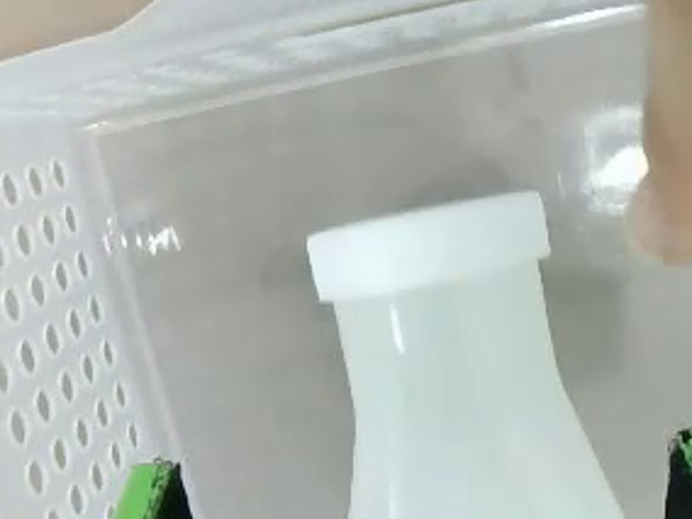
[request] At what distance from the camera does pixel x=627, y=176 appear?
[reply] 21.0 centimeters
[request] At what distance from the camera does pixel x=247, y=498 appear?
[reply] 24.1 centimeters
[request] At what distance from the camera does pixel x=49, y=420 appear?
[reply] 19.0 centimeters
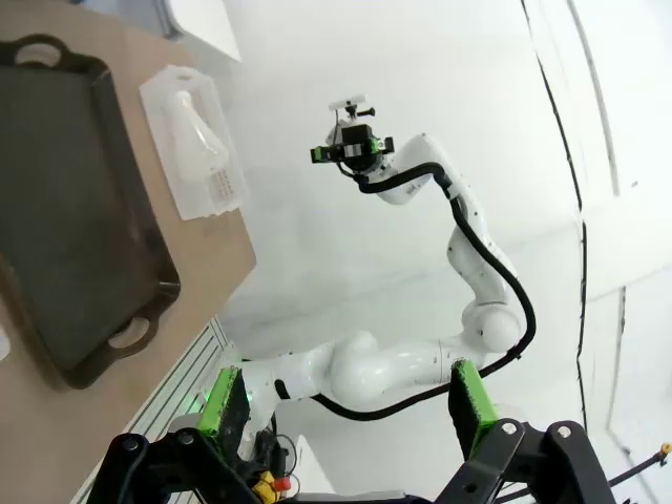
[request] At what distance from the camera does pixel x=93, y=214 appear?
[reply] 42.2 centimeters
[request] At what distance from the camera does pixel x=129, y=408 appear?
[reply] 39.3 centimeters
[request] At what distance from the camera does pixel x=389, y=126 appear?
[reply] 139.3 centimeters
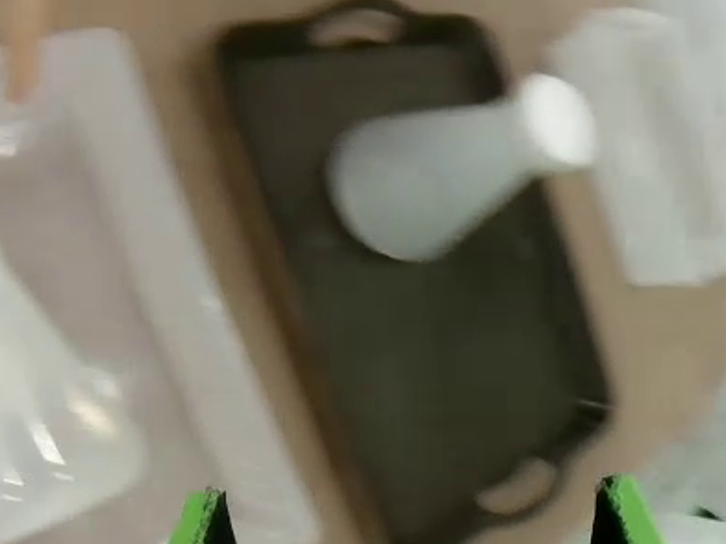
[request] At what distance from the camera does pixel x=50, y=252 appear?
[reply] 35.1 centimeters
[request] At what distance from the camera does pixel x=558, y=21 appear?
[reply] 70.5 centimeters
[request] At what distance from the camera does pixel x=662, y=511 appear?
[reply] 88.7 centimeters
